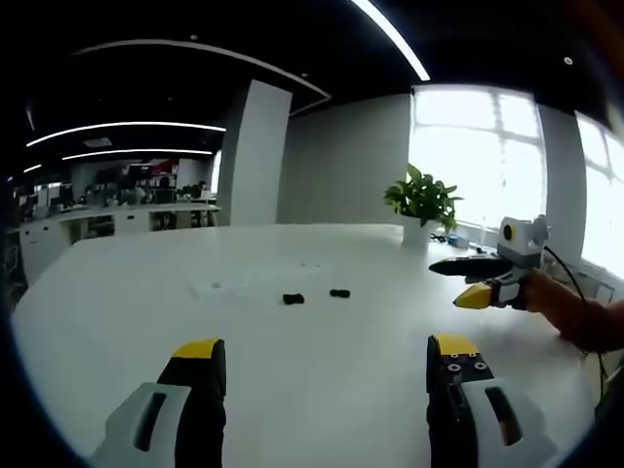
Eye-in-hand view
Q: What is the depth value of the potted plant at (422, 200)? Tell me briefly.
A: About 0.78 metres from the camera.
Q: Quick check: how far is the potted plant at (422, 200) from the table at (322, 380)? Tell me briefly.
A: I'd say 0.81 metres.
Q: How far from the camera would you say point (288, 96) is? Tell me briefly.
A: Depth: 2.49 metres.
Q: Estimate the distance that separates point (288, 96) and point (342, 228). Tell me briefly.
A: I'd say 2.63 metres.
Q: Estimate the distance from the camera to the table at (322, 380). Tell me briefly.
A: About 0.15 metres from the camera.
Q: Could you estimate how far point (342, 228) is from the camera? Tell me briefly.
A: Roughly 1.10 metres.
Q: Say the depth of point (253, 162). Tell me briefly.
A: Depth: 2.40 metres.
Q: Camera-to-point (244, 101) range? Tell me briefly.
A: The camera is 2.09 metres from point (244, 101).
